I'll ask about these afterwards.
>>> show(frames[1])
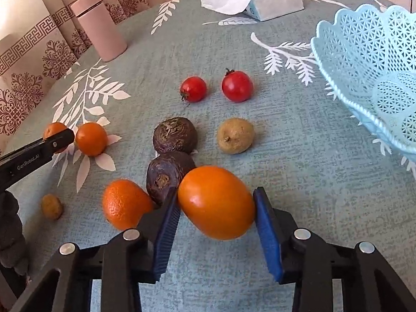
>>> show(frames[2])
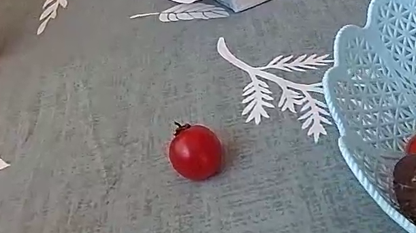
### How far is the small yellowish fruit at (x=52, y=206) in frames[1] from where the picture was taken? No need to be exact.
166 millimeters.

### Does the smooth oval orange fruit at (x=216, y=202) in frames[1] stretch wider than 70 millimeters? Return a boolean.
False

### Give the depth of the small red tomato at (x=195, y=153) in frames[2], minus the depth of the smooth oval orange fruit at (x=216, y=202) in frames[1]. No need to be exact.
119 millimeters.

